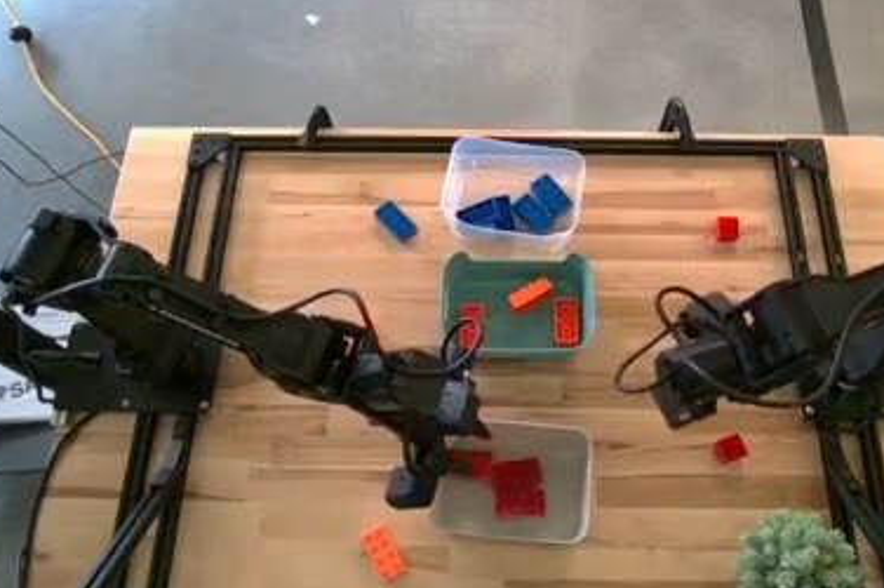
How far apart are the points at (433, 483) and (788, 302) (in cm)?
39.4
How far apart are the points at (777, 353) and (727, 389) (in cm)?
6.9
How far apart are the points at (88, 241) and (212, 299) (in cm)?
12.9
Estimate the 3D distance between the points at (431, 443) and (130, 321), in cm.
35.9
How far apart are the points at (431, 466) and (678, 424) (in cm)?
26.2
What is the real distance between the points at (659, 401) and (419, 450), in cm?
26.2
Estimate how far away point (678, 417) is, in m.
0.79
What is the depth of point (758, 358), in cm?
67.8
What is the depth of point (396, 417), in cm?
78.1
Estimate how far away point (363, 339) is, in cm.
75.0
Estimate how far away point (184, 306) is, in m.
0.68
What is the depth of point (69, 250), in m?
0.68
